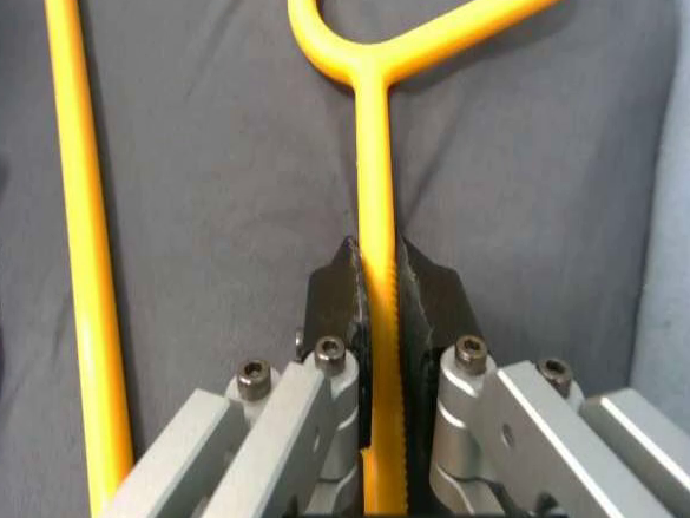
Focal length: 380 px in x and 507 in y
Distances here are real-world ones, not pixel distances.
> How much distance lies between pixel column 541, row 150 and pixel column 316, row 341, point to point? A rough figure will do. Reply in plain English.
Measured point to point, pixel column 541, row 150 and pixel column 316, row 341 are 11 centimetres apart.
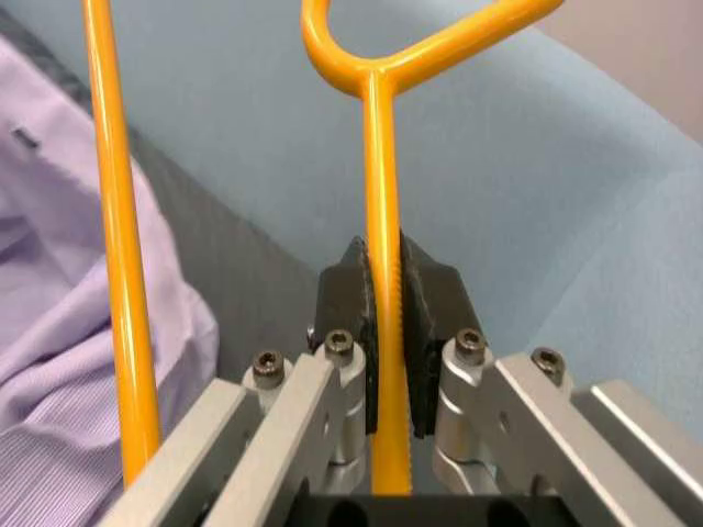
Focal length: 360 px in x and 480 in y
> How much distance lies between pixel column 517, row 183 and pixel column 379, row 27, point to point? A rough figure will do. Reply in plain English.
Measured point to point, pixel column 517, row 183 and pixel column 379, row 27 are 23 centimetres apart.
